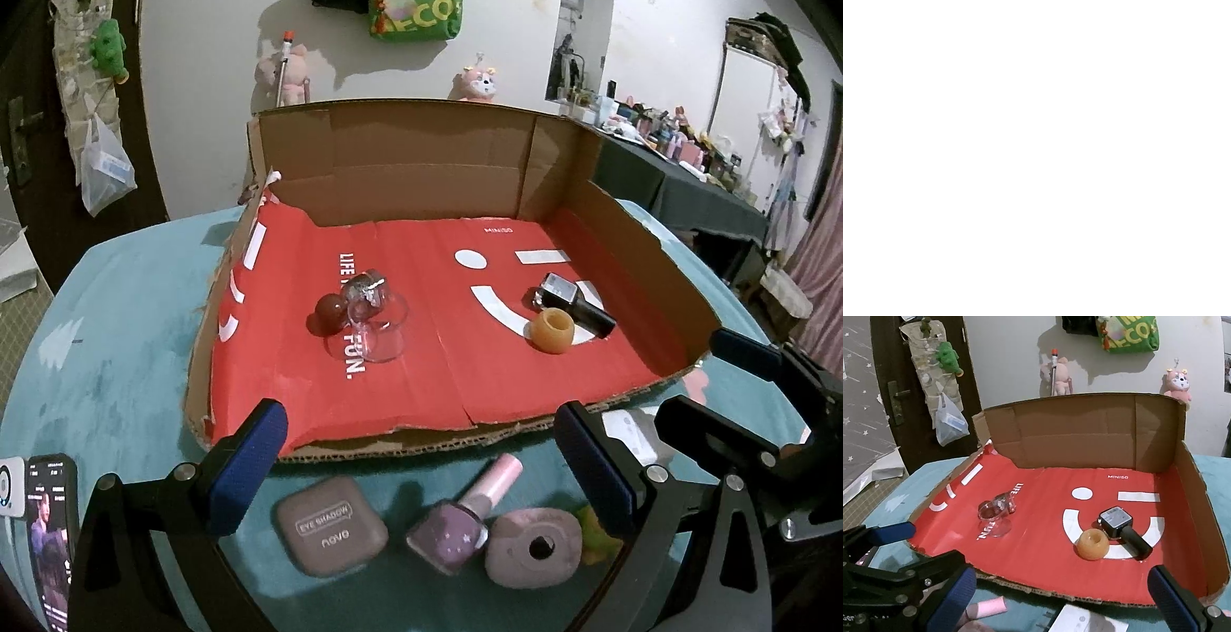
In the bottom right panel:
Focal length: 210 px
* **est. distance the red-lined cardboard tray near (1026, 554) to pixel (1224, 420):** 1.46m
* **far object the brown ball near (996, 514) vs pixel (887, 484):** Pixel (887, 484)
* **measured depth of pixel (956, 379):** 1.32m
